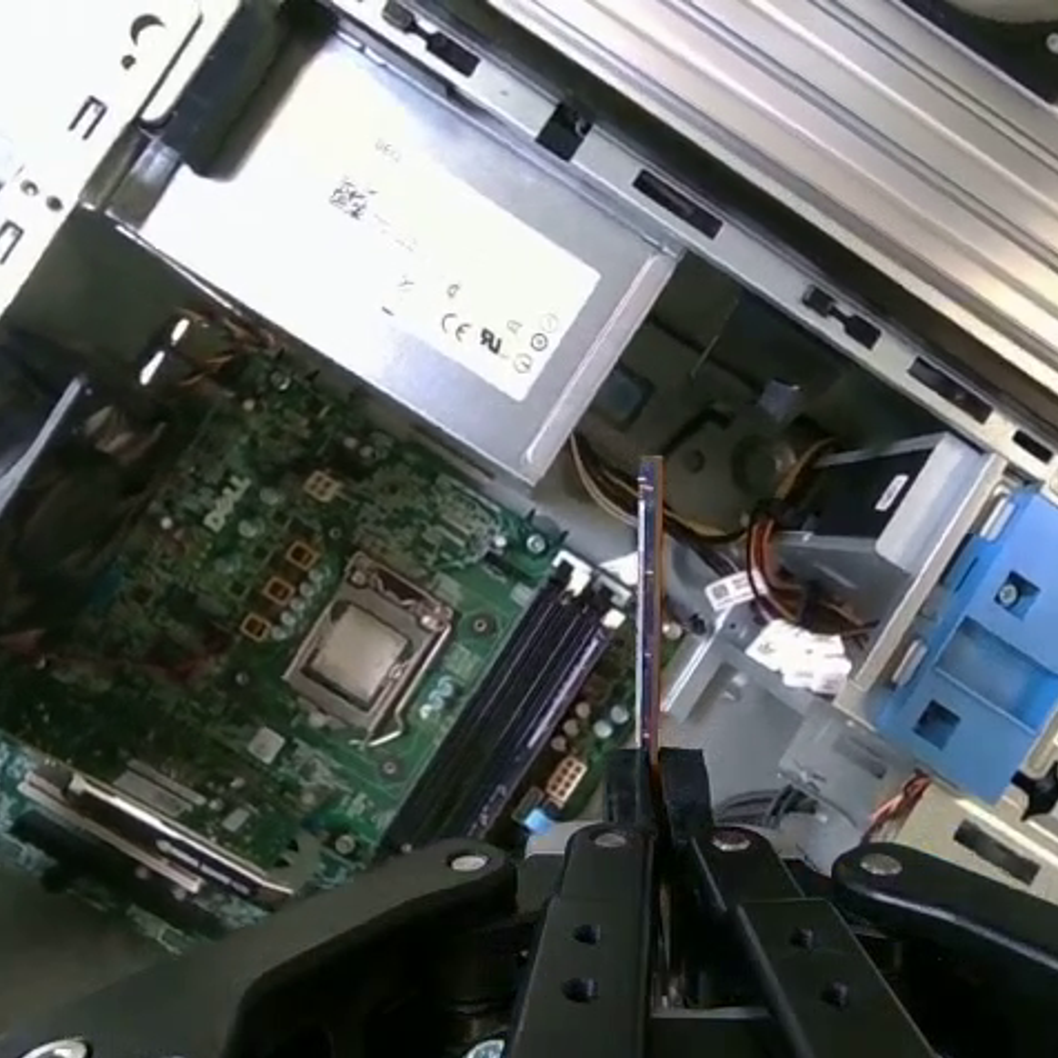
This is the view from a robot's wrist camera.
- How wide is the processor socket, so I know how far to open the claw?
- Approx. 2.0 in.
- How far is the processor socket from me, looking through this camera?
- Approx. 15.0 in.
